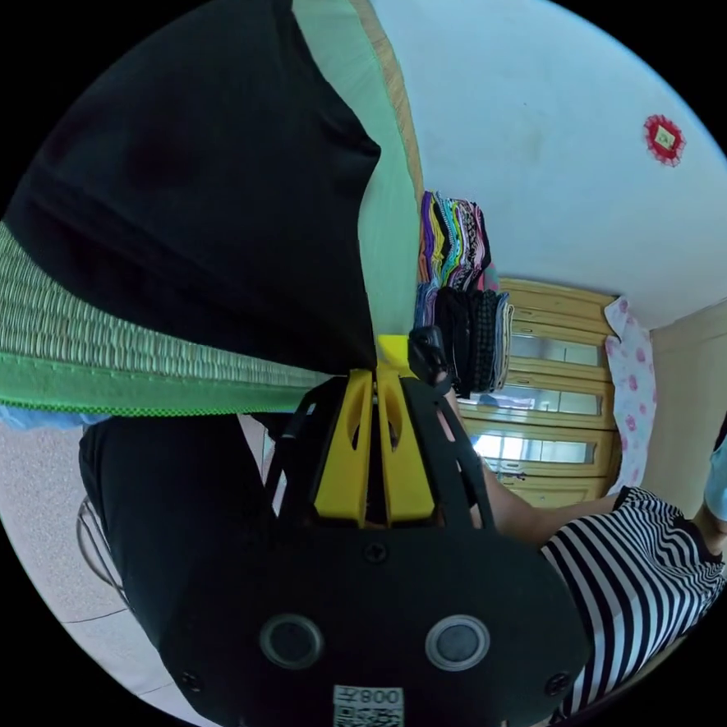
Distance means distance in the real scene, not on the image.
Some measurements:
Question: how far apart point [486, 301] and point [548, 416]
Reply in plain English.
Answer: The straight-line distance between point [486, 301] and point [548, 416] is 179 centimeters.

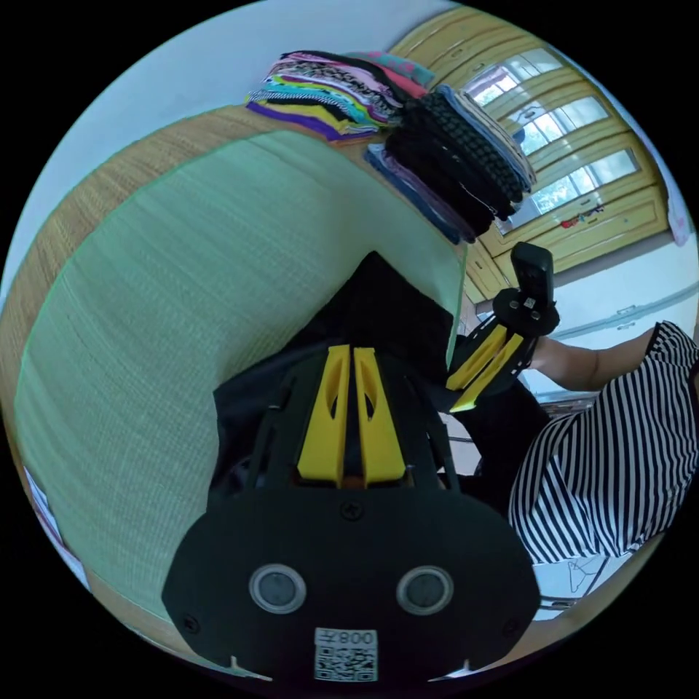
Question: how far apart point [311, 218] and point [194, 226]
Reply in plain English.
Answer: The straight-line distance between point [311, 218] and point [194, 226] is 30 centimeters.

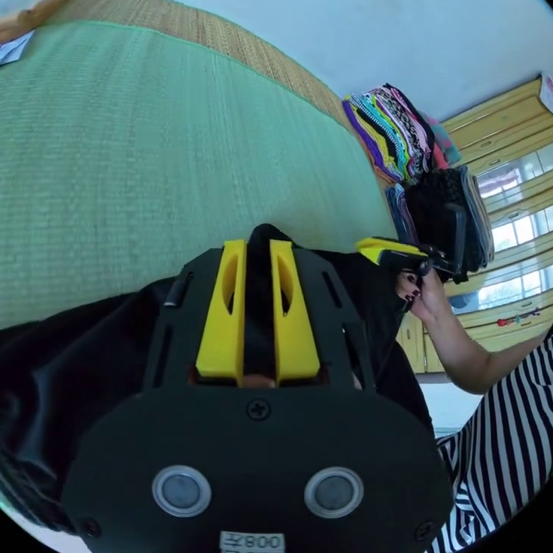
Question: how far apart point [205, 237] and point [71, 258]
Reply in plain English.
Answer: The straight-line distance between point [205, 237] and point [71, 258] is 21 centimeters.

